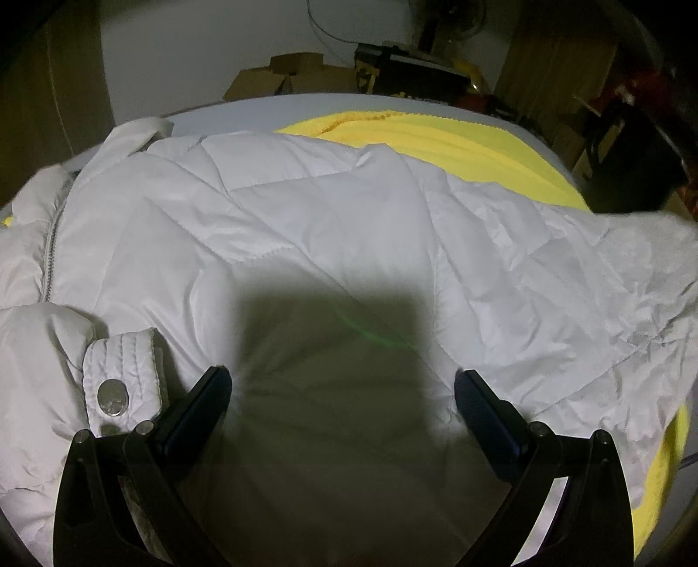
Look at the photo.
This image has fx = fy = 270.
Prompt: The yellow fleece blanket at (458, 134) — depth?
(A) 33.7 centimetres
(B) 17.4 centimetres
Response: A

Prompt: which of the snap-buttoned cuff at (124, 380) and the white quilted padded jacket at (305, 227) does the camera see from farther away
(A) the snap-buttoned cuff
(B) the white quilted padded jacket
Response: B

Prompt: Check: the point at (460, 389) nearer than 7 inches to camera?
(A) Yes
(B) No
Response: A

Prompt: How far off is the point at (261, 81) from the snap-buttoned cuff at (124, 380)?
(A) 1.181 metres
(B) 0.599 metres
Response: A

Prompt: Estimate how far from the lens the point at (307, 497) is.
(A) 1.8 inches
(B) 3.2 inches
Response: B

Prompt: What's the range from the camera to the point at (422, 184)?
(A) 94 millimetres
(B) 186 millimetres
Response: B

